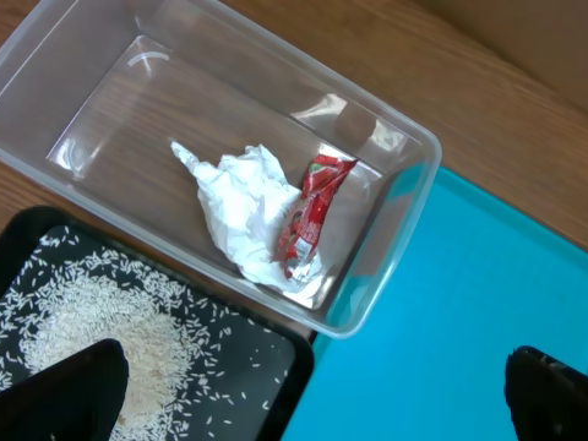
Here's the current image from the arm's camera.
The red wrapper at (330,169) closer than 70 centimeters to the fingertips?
Yes.
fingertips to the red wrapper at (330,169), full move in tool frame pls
1.0 centimeters right, 5.4 centimeters down and 30.3 centimeters forward.
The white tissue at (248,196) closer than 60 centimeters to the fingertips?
Yes.
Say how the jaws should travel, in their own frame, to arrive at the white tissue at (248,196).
6.2 centimeters left, 6.0 centimeters down and 24.9 centimeters forward.
